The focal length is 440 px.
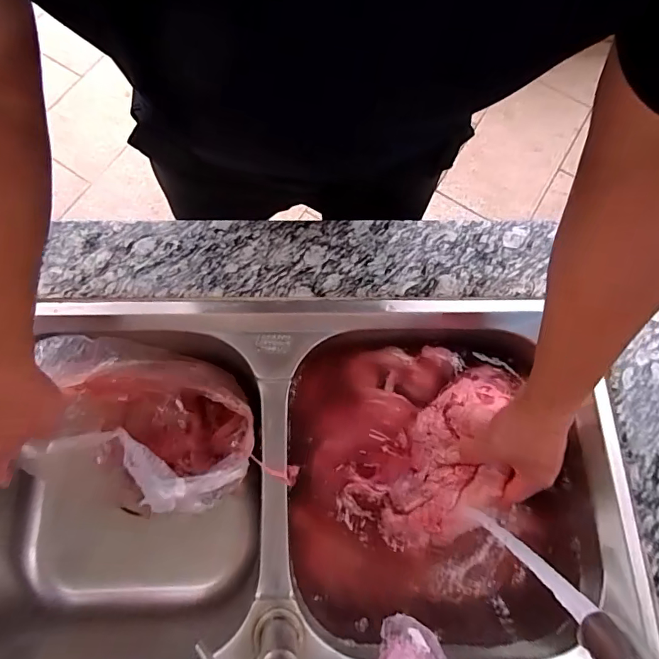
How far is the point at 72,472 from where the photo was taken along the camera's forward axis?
1.722 ft

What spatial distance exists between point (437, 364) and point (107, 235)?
0.437 m

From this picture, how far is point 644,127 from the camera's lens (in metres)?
0.290

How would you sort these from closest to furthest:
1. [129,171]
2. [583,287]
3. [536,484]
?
[583,287], [536,484], [129,171]

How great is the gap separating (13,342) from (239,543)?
1.296 ft

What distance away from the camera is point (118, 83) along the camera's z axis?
1365 millimetres

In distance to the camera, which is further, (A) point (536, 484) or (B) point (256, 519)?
(B) point (256, 519)

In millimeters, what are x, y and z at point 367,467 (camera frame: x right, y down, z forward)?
(41, 161, 543)

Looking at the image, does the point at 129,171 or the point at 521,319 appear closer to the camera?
the point at 521,319

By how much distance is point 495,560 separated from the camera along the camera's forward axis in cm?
52.2

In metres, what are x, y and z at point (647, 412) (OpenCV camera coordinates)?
(0.348, 0.089, 0.534)

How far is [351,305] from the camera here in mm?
525

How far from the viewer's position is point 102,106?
1302 millimetres

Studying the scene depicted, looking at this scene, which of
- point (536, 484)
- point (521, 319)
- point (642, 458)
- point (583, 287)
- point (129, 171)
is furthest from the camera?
point (129, 171)

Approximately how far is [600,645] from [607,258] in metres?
0.265

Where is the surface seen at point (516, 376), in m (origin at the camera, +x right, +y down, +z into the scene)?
(0.225, 0.055, 0.573)

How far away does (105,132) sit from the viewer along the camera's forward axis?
130.9cm

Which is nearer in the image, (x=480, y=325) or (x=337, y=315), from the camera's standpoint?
(x=337, y=315)

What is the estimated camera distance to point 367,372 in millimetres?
582

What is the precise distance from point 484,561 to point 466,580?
2.9 cm

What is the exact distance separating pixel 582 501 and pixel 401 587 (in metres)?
0.224

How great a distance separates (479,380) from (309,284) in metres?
0.243

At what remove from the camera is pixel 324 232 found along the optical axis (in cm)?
53.8
